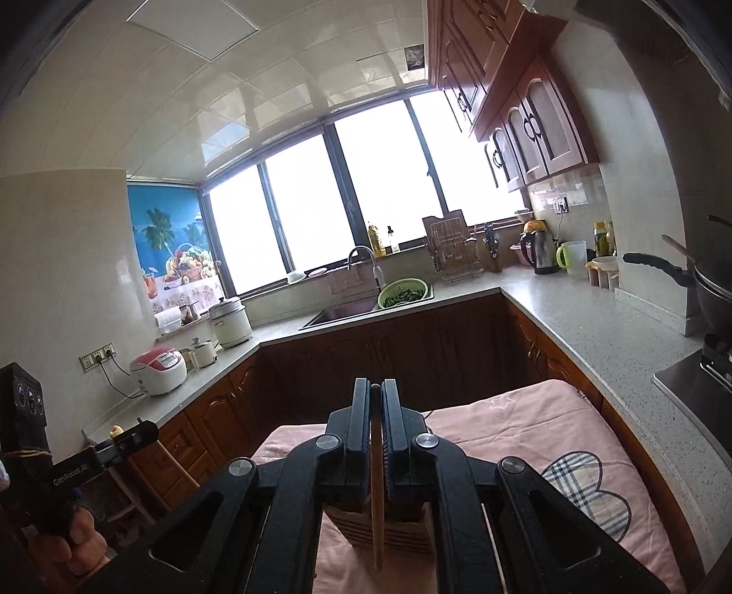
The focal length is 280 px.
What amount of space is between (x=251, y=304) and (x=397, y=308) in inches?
52.81

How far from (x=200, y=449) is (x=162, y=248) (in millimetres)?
1369

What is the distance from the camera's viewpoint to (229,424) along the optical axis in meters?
1.202

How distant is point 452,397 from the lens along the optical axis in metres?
1.487

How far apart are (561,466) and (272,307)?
7.017 ft

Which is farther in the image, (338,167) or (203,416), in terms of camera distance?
(338,167)

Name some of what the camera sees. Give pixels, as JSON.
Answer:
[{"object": "paler chopstick", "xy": [376, 494]}]

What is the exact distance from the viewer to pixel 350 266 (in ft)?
6.278

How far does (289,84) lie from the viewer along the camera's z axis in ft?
3.856

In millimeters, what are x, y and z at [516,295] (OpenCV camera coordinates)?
(584, -71, 1030)

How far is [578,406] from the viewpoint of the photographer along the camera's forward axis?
16.03 inches

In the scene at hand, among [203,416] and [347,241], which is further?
[347,241]

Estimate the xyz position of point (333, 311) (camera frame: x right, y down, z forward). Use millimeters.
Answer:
(-252, -11, 1875)

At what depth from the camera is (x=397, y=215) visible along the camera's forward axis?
1.957 metres

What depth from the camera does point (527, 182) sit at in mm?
1179

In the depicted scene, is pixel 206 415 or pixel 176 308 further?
pixel 176 308

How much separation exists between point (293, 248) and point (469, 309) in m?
1.433

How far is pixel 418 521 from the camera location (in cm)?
23.2
